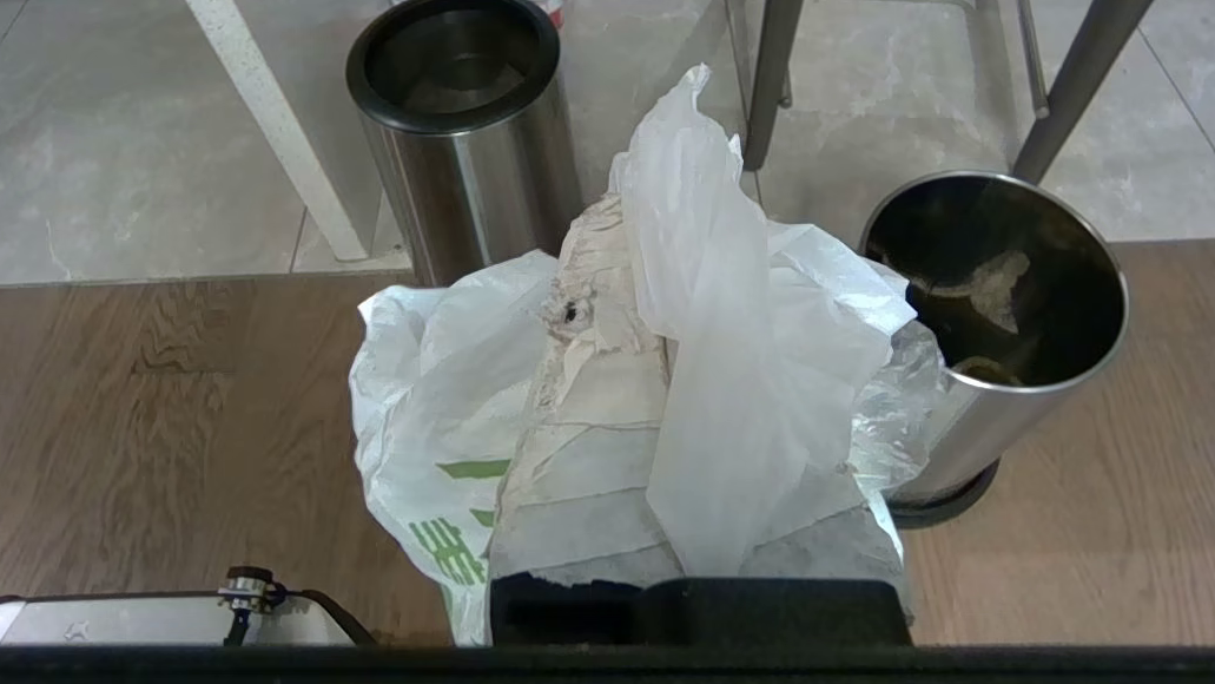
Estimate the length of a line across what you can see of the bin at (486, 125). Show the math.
Actual size ≈ 19.1 cm
Endpoints: (375, 157), (565, 103)
Size in pixels = √((565 − 375)² + (157 − 103)²) = 198 px
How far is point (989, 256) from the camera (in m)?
0.68
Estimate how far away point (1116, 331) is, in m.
0.57
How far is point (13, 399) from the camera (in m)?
0.90
